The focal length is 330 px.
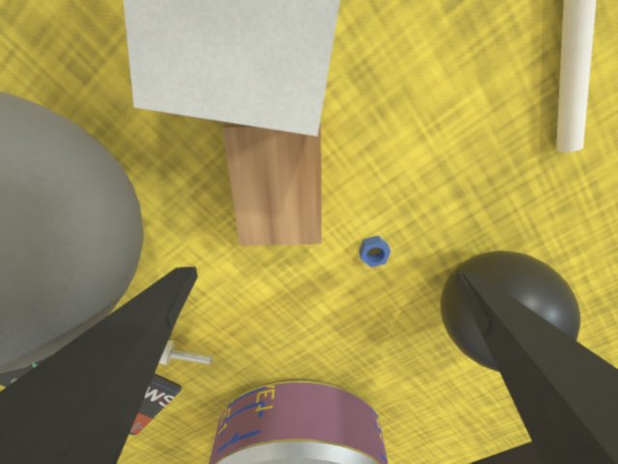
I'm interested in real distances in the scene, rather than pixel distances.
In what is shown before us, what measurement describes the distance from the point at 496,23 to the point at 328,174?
2.37 inches

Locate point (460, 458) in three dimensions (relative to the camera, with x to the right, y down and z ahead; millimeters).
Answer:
(89, 133, 195)

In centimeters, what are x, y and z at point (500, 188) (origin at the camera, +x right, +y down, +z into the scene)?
(6.4, -1.4, 11.1)

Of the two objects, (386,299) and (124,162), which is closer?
(124,162)

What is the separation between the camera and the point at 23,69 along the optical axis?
0.09 metres

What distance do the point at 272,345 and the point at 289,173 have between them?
0.285 feet

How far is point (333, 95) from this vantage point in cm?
9.6

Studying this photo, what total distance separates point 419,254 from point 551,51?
0.07 meters

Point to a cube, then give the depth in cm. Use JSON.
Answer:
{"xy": [233, 59], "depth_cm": 6.0}

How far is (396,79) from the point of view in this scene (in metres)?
0.09

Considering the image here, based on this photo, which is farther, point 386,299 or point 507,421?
point 507,421

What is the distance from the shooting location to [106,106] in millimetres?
98

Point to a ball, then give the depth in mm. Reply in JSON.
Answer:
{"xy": [518, 282], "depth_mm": 95}

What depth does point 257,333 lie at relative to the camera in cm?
14.4

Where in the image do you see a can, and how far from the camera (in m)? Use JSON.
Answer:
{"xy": [298, 426], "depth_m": 0.135}

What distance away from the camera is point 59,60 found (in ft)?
0.30

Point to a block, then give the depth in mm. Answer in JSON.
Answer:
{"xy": [274, 185], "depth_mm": 96}

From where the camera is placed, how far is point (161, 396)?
0.16 metres

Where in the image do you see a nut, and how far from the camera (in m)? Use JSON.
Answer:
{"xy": [375, 257], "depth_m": 0.122}

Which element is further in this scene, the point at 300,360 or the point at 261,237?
the point at 300,360

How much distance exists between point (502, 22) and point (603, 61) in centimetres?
3.2

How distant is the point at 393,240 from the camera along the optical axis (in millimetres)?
121
